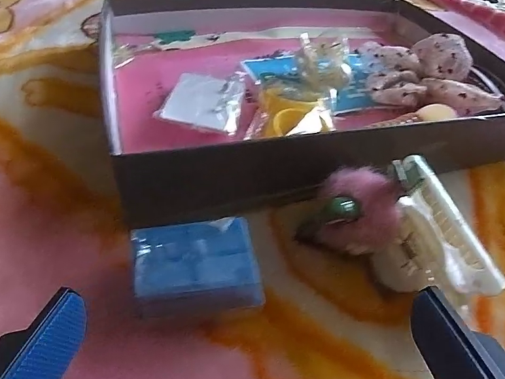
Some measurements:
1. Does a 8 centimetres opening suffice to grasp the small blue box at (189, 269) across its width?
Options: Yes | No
Yes
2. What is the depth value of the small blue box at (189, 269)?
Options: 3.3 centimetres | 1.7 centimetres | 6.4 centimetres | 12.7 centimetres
12.7 centimetres
